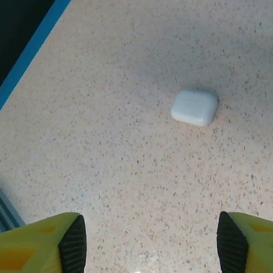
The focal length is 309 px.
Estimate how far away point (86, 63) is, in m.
0.564
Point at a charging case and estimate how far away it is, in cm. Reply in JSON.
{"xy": [194, 108], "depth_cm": 38.9}
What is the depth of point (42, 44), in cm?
66.9
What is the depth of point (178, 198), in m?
0.377
